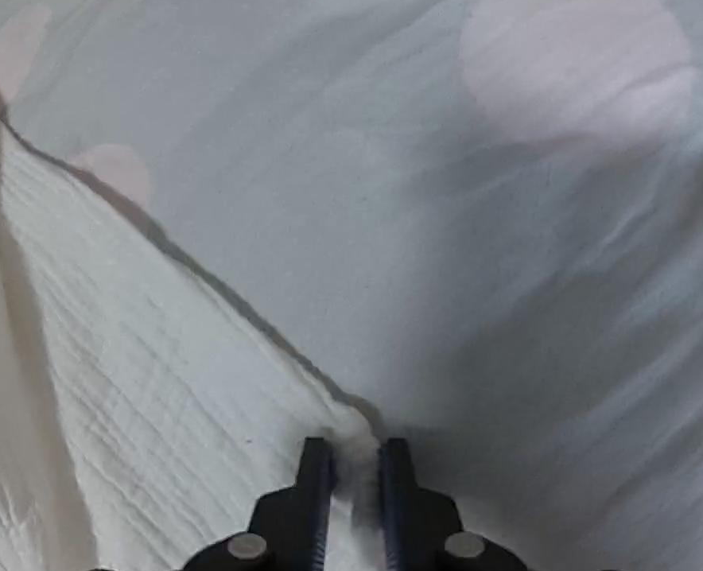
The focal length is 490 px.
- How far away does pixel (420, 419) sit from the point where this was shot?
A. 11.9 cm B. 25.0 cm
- A
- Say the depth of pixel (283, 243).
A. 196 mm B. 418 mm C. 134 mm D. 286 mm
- C
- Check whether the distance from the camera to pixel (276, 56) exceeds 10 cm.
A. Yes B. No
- A
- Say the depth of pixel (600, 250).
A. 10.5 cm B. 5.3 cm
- A
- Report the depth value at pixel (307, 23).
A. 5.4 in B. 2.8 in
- A
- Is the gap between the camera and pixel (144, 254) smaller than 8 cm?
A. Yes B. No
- B
